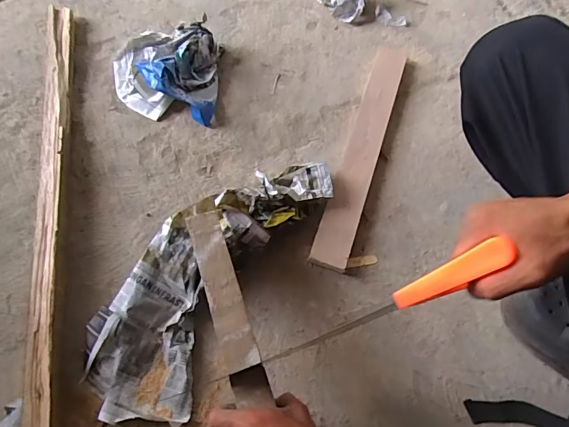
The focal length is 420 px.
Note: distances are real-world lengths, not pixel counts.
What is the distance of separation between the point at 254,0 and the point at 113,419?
806 mm

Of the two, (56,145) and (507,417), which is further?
(56,145)

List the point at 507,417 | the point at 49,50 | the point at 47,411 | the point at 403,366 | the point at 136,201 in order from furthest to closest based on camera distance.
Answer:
the point at 49,50
the point at 136,201
the point at 403,366
the point at 47,411
the point at 507,417

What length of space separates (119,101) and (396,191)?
1.698ft

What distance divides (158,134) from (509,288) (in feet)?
1.96

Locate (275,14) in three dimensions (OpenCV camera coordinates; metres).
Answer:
(-0.019, -0.420, 0.868)

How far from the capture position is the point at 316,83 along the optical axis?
78.9 cm

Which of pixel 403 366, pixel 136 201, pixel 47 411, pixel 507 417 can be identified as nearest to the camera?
pixel 507 417

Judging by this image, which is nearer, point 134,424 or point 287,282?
point 134,424

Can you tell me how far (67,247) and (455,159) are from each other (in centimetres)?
65.3

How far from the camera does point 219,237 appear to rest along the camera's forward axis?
52.8 centimetres

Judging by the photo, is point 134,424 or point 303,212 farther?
point 303,212

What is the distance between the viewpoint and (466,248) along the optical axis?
33.9cm

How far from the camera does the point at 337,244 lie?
63.4 centimetres

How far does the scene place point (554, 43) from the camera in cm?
43.2

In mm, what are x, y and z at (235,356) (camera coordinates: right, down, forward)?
(-54, 158, 463)

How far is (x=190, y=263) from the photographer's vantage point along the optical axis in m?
0.59

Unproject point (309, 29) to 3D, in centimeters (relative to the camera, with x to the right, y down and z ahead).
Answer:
(5.1, -37.8, 85.0)

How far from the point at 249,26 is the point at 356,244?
513 mm

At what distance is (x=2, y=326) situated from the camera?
573mm

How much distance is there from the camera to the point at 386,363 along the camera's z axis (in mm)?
586

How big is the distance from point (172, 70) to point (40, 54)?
296 millimetres

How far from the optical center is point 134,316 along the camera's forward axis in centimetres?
56.7
